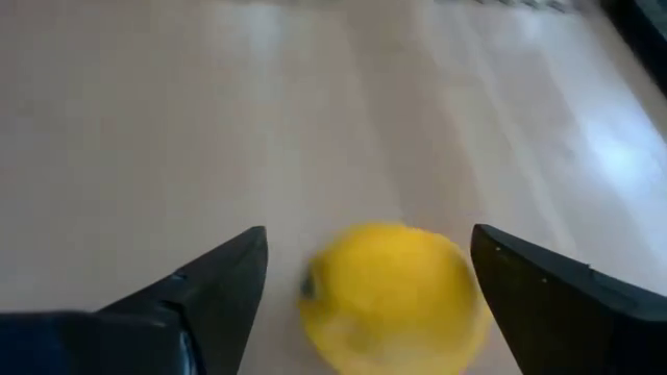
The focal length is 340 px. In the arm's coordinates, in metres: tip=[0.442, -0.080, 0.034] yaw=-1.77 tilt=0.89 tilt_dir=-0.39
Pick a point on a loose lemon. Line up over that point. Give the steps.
Loose lemon: at (394, 297)
Spot straight below the gripper: (366, 243)
Offset right in the picture ≈ 0.004 m
Offset up in the picture ≈ -0.019 m
Picture right, in the arm's axes = (cos(yaw), sin(yaw)) = (cos(-1.77), sin(-1.77)) = (-0.198, -0.980)
Picture up, in the arm's axes = (-sin(yaw), cos(yaw)) = (0.980, -0.198)
Move = offset right · picture right + offset up · picture up = 0.004 · (-0.198, -0.980) + (-0.019) · (0.980, -0.198) = (-0.019, 0.000) m
New position = tip + move = (0.442, -0.080) + (-0.019, 0.000) = (0.423, -0.080) m
Length of the move = √((-0.019)² + 0.000²) = 0.019 m
Lined up to begin with (within 0.02 m)? 0.019 < 0.02, so yes
